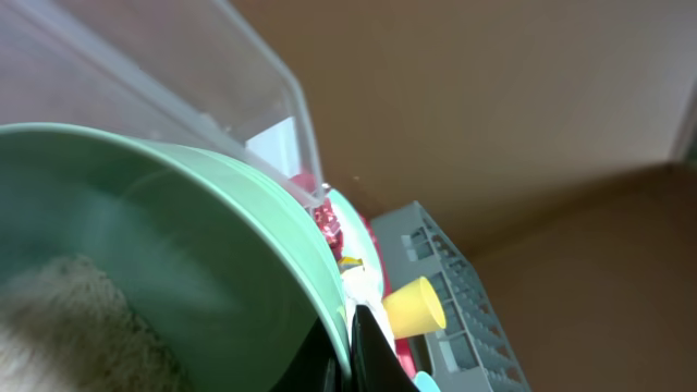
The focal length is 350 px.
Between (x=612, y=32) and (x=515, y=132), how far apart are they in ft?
0.800

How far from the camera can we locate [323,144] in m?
0.708

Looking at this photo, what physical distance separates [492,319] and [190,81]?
2.969ft

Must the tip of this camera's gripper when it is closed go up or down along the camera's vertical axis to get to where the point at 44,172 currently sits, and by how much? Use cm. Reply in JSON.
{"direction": "up", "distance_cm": 4.0}

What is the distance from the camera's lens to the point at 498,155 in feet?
2.763

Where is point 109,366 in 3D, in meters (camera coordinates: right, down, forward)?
(-0.081, 0.057, 0.119)

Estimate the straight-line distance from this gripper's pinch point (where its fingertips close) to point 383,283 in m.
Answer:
0.479

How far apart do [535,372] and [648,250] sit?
471 millimetres

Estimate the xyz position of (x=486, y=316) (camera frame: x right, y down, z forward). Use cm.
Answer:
(34.1, 29.6, 87.5)

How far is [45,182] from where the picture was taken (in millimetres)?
95

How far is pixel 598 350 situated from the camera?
93.8 cm

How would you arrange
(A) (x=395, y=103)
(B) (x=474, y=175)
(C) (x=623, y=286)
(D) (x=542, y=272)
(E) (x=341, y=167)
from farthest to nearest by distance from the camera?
(D) (x=542, y=272), (C) (x=623, y=286), (B) (x=474, y=175), (E) (x=341, y=167), (A) (x=395, y=103)

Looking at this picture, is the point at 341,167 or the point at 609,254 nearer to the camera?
the point at 341,167

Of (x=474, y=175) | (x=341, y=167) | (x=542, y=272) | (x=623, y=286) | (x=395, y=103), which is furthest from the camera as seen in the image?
(x=542, y=272)

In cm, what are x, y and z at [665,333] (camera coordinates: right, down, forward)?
(80.8, 34.8, 89.2)

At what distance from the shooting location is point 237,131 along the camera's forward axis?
400mm

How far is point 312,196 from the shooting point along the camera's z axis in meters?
0.281

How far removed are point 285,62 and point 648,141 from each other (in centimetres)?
95.8

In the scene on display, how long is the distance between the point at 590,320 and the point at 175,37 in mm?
1170

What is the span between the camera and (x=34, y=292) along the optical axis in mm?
108

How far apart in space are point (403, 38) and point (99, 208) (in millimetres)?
558

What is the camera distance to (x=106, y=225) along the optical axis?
113 mm

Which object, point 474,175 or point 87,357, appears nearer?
point 87,357

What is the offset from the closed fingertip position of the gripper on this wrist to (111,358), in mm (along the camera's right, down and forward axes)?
(-80, 21, 24)

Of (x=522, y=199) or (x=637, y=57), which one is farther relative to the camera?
(x=522, y=199)

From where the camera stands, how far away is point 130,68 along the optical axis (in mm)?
318

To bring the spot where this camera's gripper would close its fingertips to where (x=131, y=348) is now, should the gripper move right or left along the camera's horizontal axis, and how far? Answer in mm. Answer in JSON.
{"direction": "left", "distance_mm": 75}
